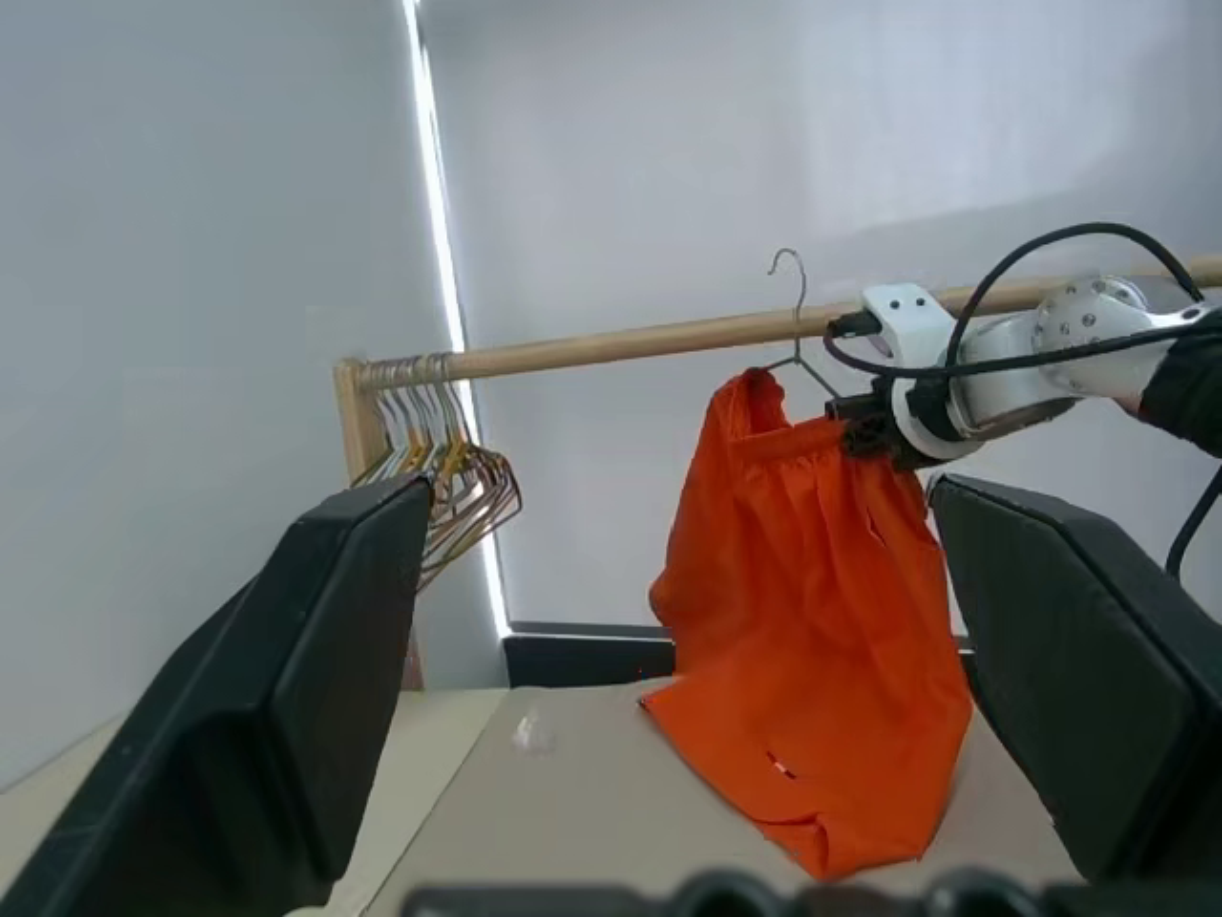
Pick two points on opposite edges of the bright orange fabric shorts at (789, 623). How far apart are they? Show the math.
Physical size ≈ 26.2 cm
Edge pixels: (654, 581), (966, 679)
Apparent size = sqrt((966 - 654)^2 + (679 - 581)^2) = 327 px
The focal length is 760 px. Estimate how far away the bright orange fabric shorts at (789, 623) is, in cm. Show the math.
Distance = focal length * physical size / apparent size = 760 * 26.2 / 327 = 60.9 cm
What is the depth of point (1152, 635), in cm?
6.6
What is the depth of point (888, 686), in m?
0.534
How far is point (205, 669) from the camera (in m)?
0.064
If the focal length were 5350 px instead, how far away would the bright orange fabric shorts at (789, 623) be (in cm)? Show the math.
Distance = focal length * physical size / apparent size = 5350 * 26.2 / 327 = 428.7 cm
